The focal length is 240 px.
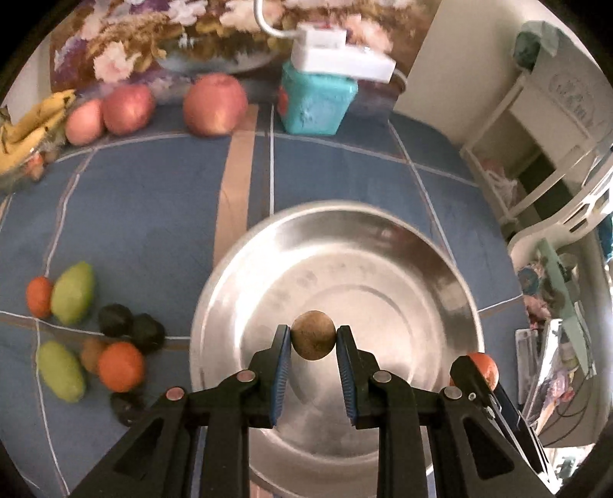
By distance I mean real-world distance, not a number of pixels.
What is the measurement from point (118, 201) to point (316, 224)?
192 millimetres

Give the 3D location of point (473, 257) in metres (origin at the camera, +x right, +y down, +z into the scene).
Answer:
(0.216, -0.015, 0.258)

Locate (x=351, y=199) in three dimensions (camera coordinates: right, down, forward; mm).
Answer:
(42, -71, 230)

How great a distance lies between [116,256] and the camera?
0.147 metres

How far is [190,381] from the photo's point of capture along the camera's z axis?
0.134 metres

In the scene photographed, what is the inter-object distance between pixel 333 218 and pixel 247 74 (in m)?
0.253

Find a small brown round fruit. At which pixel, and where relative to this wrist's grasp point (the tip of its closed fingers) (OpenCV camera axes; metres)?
(313, 340), offset (0.002, 0.002, -0.014)

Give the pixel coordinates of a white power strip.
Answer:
[342,61]

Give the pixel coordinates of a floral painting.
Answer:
(161, 34)

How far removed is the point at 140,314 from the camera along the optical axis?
140mm

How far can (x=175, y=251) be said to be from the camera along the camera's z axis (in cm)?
16.4

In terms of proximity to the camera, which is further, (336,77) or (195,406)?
(336,77)

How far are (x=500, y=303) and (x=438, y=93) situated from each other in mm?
410

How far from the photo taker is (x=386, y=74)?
0.196 metres

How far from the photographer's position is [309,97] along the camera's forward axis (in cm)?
20.8

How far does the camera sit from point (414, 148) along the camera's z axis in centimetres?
32.5

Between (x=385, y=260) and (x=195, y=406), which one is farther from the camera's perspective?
(x=385, y=260)

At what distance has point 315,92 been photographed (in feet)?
0.662

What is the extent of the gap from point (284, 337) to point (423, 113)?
20.28 inches

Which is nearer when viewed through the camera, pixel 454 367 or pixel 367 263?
pixel 454 367
